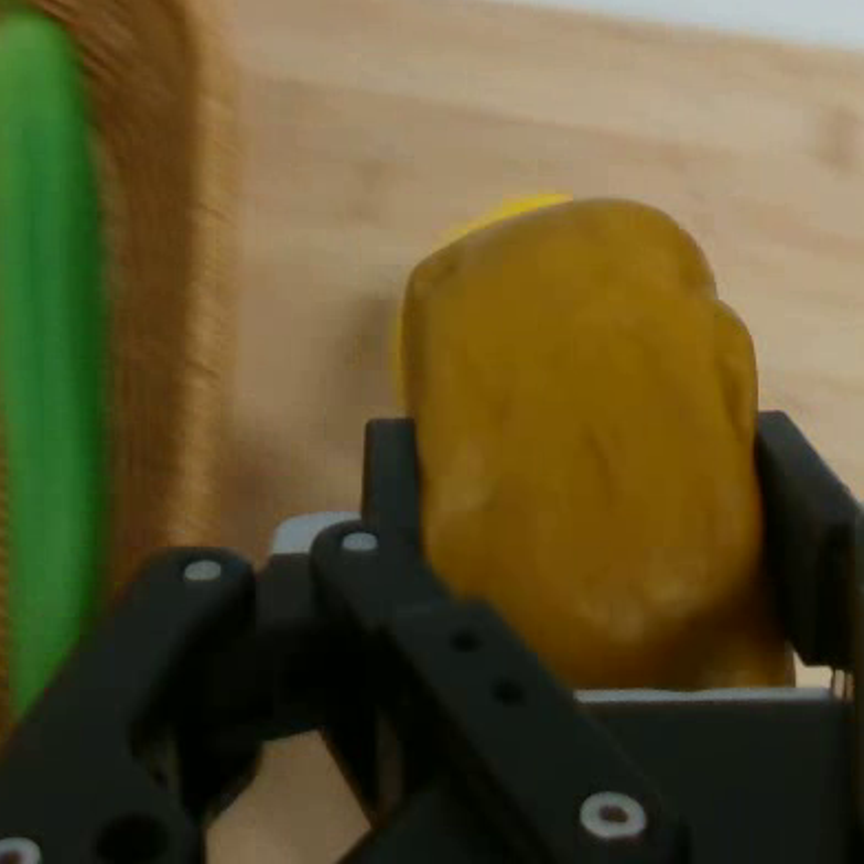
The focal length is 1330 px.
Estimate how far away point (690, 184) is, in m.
0.42
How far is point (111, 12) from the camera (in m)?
0.42
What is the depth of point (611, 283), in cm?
17.8
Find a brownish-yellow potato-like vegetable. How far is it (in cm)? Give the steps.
Position in the image: (578, 362)
Endpoints: (423, 472), (751, 433)
Span in pixels = √((751 - 423)² + (472 - 433)²) = 330 px
Physical span ≈ 4.2 cm
Distance = focal length × physical span / span in pixels = 1330 × 4.2 / 330 = 16.9 cm
